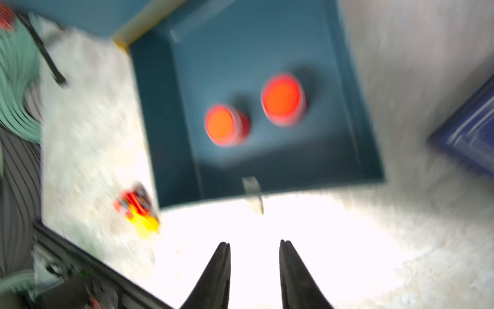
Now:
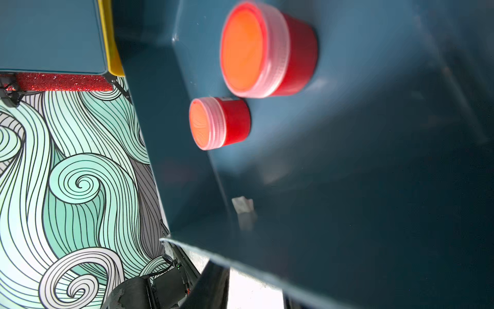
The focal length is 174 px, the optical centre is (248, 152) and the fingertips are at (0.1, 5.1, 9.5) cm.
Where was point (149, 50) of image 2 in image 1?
[157, 42]
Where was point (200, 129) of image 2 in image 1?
[218, 126]
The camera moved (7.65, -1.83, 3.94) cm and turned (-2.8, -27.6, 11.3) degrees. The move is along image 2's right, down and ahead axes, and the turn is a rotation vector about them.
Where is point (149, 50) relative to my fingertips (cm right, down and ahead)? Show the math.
In image 1: (157, 42)
Lens distortion: small
With the camera's turn undone = (157, 42) rotated by (2.8, 27.6, -11.3) degrees = (229, 56)
Shift in x = 229 - 149 = 80 px
Pixels from centre = 229 - 248 = -19 px
Depth = (focal length * move right - pixels from centre * move ahead) / shift = (174 * 7.65 - (-19) * 3.94) / 80 = (1331.1 - (-74.86)) / 80 = 1405.96 / 80 = 17.6 cm
Right of the camera: about -10.2 cm
Down from the camera: about -9.8 cm
Offset = (right, down, depth) - fingertips = (-10.2, -9.8, 17.6) - (0.1, 5.1, 9.5) = (-10.3, -14.9, 8.1) cm
Between the fingers? no
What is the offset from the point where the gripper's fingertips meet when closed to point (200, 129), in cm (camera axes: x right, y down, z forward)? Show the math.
In image 1: (218, 126)
Lens distortion: small
With the camera's turn undone = (218, 126) rotated by (2.8, 27.6, -11.3) degrees = (298, 114)
Shift in x = 298 - 200 = 98 px
Pixels from centre = 298 - 248 = 50 px
Depth = (focal length * move right - pixels from centre * move ahead) / shift = (174 * 7.65 - 50 * 3.94) / 98 = (1331.1 - 197) / 98 = 1134.1 / 98 = 11.6 cm
Right of the camera = (x - centre x) * depth / focal length = (200 - 248) * 11.6 / 174 = -3.2 cm
Down from the camera = (y - centre y) * depth / focal length = (129 - 152) * 11.6 / 174 = -1.5 cm
Offset = (right, down, depth) - fingertips = (-3.2, -1.5, 11.6) - (0.1, 5.1, 9.5) = (-3.3, -6.6, 2.1) cm
Between the fingers? no
